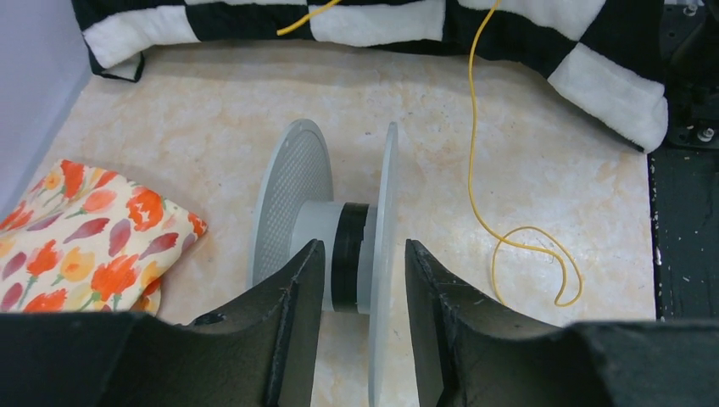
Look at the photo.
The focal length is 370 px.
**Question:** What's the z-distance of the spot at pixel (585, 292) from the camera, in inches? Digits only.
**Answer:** 13.6

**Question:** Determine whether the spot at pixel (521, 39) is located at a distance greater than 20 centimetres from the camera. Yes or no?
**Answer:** Yes.

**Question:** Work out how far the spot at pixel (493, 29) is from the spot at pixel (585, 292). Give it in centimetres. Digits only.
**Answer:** 27.6

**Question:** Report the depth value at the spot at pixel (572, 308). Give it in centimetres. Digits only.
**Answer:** 34.2

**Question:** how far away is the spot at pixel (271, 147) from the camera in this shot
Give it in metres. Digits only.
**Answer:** 0.435

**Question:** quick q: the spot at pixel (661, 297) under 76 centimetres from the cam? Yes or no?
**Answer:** Yes.

